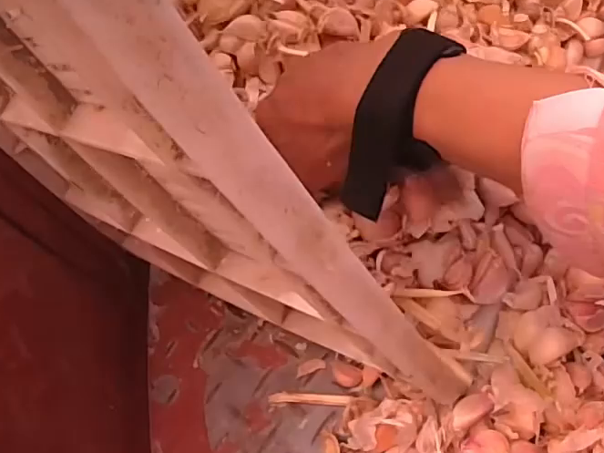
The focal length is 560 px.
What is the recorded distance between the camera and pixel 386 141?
0.771 ft

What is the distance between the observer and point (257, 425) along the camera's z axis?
38.1 cm

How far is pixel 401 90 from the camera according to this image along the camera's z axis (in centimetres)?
23.0

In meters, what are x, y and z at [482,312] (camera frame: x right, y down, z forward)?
(0.106, 0.051, 0.318)

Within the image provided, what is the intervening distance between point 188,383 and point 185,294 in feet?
0.26

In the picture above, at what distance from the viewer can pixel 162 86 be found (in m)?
0.11

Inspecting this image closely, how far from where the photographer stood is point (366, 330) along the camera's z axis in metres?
0.20

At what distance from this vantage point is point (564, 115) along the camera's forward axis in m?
0.18

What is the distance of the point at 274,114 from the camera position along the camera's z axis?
30.0cm

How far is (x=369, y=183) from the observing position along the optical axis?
0.805 feet

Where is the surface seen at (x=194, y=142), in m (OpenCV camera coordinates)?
(-0.025, -0.018, 0.124)

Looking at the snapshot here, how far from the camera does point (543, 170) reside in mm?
193

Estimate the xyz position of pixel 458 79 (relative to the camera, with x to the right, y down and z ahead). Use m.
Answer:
(0.061, -0.061, 0.219)
